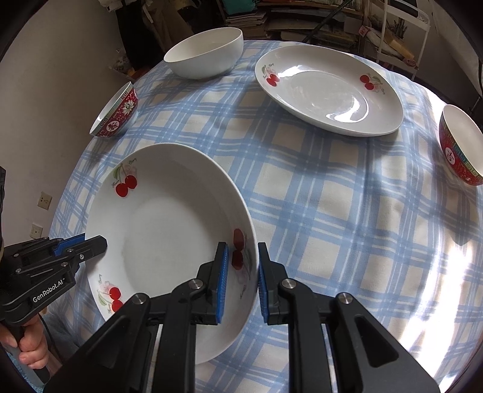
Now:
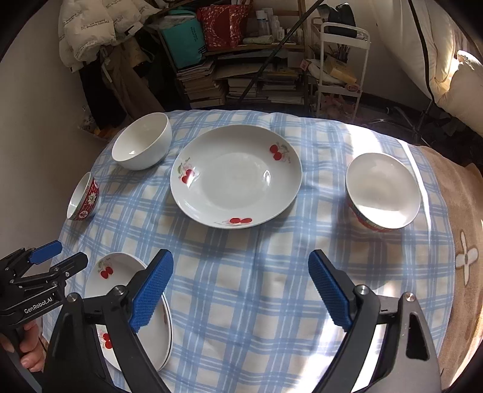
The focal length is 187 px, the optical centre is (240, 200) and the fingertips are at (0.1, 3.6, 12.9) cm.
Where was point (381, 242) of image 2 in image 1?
[465, 196]
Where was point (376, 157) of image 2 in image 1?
[462, 115]
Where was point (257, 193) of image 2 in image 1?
[356, 112]
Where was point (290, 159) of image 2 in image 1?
[384, 91]
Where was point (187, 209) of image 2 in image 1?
[283, 103]
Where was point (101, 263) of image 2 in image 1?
[119, 170]
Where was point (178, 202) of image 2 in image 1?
[271, 95]
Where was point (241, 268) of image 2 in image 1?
[352, 190]
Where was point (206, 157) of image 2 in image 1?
[290, 68]
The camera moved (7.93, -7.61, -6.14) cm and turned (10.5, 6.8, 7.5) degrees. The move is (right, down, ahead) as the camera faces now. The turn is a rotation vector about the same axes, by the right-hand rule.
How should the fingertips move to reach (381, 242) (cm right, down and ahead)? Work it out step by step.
Match in image 1: (465, 196)
Lens distortion: too large to triangulate
Depth ≈ 19.1 cm
Right of the camera ≈ 18.7 cm
Down from the camera ≈ 5.6 cm
Offset = (right, down, depth) - fingertips = (18.7, 5.6, 19.1) - (0.1, 3.6, 12.9) = (18.6, 2.0, 6.2) cm
Between the fingers? no
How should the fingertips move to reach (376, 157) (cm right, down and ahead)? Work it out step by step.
Match in image 1: (462, 115)
Lens distortion: too large to triangulate
Depth ≈ 20.4 cm
Right of the camera ≈ 19.0 cm
Down from the camera ≈ -6.0 cm
Offset = (right, down, depth) - fingertips = (19.0, -6.0, 20.4) - (0.1, 3.6, 12.9) = (18.9, -9.6, 7.5) cm
Between the fingers? no
